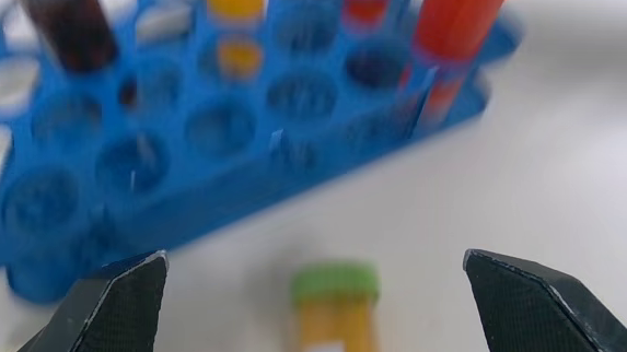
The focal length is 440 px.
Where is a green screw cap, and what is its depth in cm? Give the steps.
Pixel: (335, 282)
Endpoints: (292, 284), (379, 279)
Span in pixels = √((379 − 292)² + (284 − 279)²) = 87 px
Actual span ≈ 3.1 cm
Distance = focal length × actual span ÷ span in pixels = 440 × 3.1 ÷ 87 = 15.7 cm
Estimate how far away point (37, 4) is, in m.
0.148
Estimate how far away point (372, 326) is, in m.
0.154
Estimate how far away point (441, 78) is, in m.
0.178
